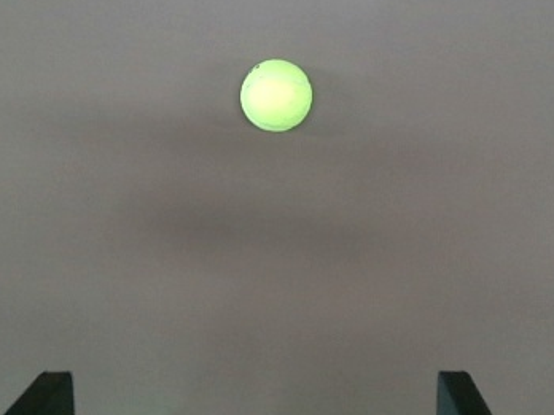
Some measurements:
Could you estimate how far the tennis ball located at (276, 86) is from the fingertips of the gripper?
40.3cm
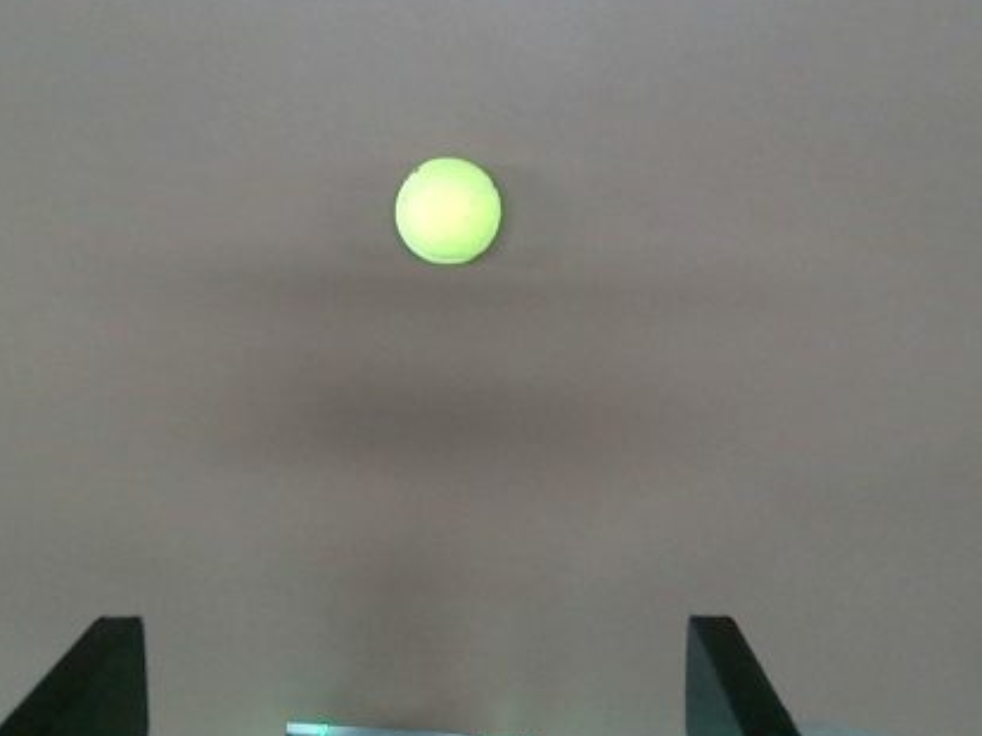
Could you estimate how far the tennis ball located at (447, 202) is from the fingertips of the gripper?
40.6cm
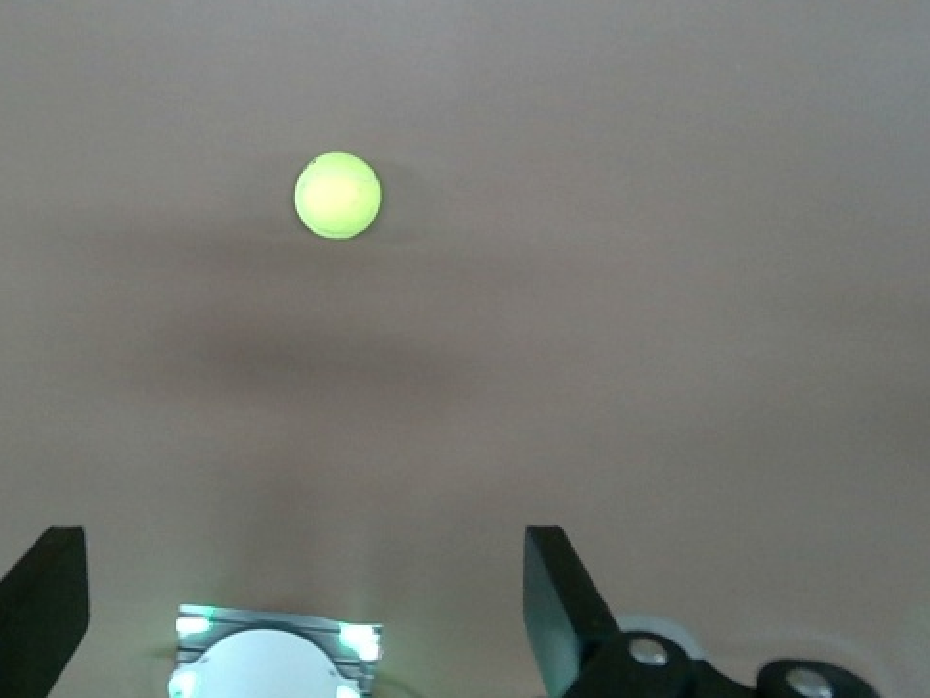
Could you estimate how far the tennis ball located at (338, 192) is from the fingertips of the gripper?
40.5cm
